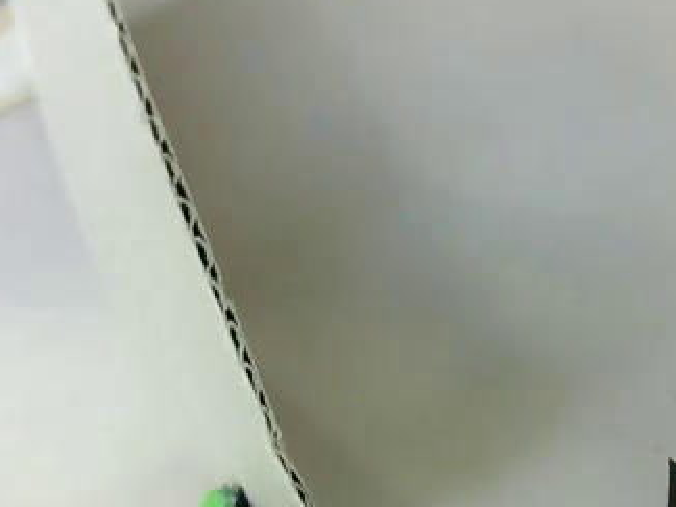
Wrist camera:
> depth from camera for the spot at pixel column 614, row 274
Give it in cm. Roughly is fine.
Roughly 31 cm.
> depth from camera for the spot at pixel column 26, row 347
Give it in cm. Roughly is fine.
Roughly 33 cm.
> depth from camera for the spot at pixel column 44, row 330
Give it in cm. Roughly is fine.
Roughly 33 cm.
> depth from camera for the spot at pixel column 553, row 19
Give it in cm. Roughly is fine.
Roughly 30 cm.
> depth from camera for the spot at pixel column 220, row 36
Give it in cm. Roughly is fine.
Roughly 32 cm.
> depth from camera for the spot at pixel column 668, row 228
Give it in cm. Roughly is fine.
Roughly 30 cm.
